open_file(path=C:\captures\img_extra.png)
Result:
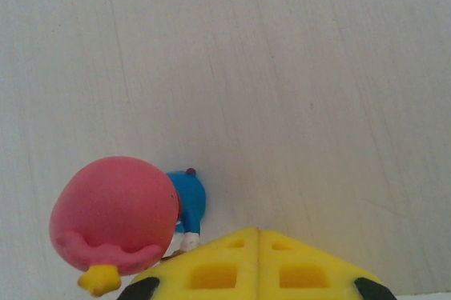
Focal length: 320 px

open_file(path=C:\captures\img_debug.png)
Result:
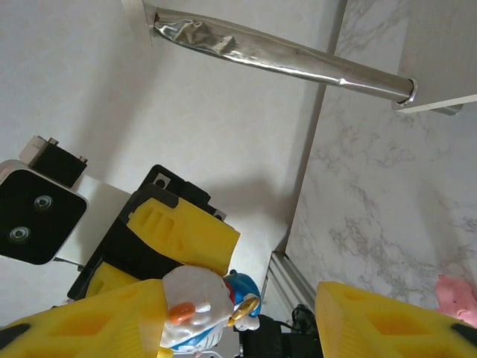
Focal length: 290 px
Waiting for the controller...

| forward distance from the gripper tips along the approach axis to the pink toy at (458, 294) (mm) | 134 |
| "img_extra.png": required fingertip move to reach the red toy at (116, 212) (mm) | 31 left, 25 up, 16 back |
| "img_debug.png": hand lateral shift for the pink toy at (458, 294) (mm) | 203 right |
